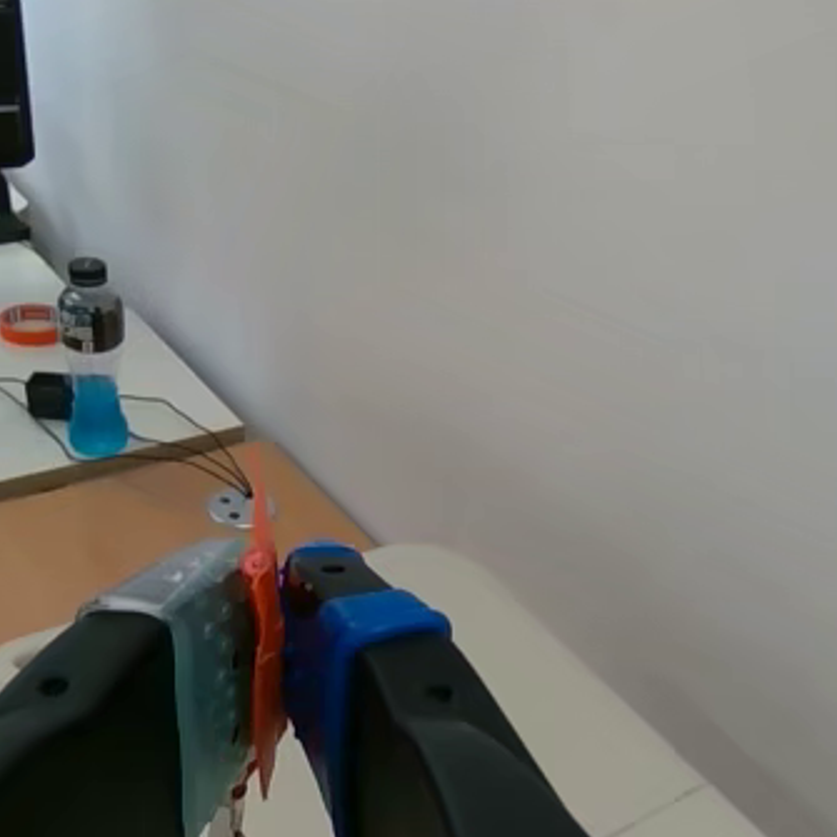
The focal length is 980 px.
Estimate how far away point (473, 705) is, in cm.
9.1
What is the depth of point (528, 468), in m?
0.841
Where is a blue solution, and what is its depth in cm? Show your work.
Location: (96, 430)
Endpoints: (98, 376), (98, 455)
Size in the image = 455 - 376 = 79 px
Real size: about 9.2 cm
Distance = focal length * real size / size in the image = 980 * 9.2 / 79 = 114.1 cm
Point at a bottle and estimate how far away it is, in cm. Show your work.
Location: (91, 318)
Endpoints: (88, 258), (96, 455)
Size in the image = sqrt((96 - 88)^2 + (455 - 258)^2) = 197 px
Real size: about 22.5 cm
Distance = focal length * real size / size in the image = 980 * 22.5 / 197 = 111.9 cm
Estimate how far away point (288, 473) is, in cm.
116.3
